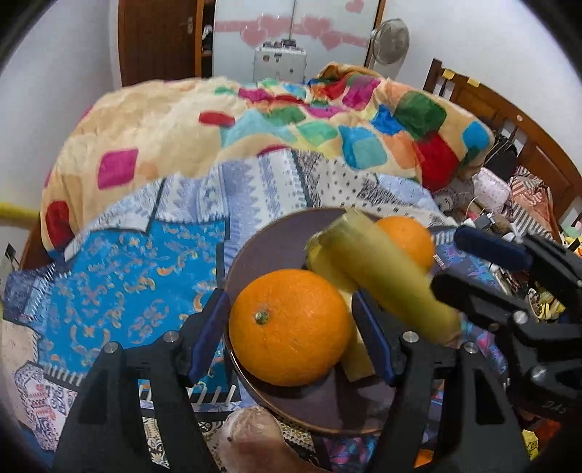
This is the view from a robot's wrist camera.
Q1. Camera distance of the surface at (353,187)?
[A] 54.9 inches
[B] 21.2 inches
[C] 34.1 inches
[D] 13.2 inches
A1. [D]

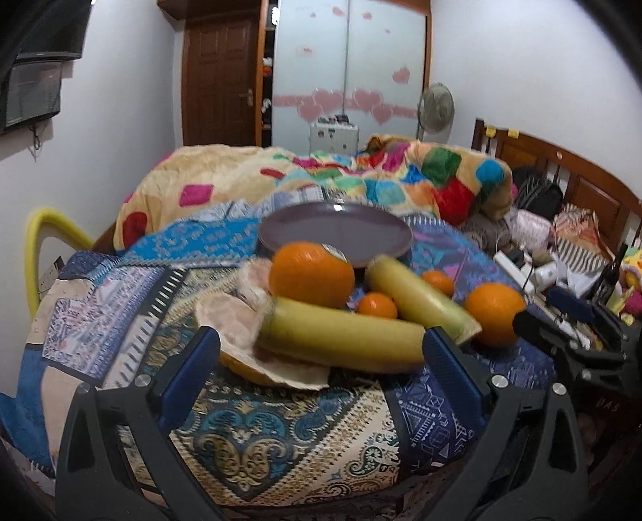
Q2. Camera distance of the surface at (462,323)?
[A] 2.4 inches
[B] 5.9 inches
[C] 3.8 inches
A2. [B]

